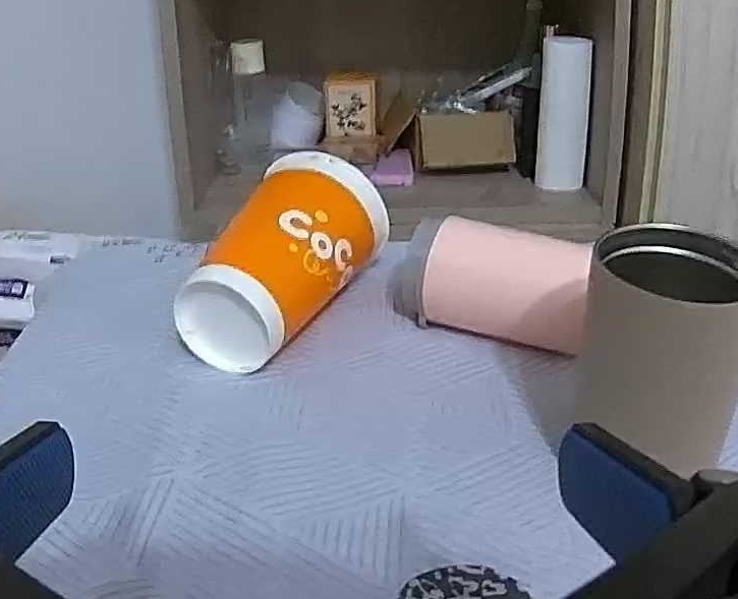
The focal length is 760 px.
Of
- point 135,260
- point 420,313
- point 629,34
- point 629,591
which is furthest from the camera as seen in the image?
point 629,34

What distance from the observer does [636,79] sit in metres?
0.757

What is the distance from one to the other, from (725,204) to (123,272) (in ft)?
2.018

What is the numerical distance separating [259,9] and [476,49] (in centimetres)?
30.8

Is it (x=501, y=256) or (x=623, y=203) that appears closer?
(x=501, y=256)

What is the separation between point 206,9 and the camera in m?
0.850

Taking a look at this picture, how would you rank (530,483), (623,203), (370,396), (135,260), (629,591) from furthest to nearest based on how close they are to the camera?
(623,203), (135,260), (370,396), (530,483), (629,591)

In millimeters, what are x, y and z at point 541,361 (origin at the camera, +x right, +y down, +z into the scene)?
(96, 35, 415)

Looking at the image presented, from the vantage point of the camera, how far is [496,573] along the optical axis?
0.283 metres

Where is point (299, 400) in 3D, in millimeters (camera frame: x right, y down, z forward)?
(-35, 52, 386)

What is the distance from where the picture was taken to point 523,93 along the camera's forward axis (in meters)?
0.899

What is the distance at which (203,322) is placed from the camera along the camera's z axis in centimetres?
39.9

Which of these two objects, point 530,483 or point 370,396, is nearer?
point 530,483

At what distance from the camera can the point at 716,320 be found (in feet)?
0.859

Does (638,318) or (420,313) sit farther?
(420,313)

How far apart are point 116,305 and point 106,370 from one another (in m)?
0.078

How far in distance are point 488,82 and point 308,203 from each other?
61.9cm

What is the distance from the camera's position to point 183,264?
530 mm

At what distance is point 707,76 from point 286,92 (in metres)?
0.541

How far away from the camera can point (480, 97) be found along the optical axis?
3.133ft

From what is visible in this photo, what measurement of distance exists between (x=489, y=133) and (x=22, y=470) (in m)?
0.851

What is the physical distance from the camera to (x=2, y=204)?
3.969ft

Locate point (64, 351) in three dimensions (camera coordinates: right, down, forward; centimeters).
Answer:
(-17.9, 3.2, 42.4)
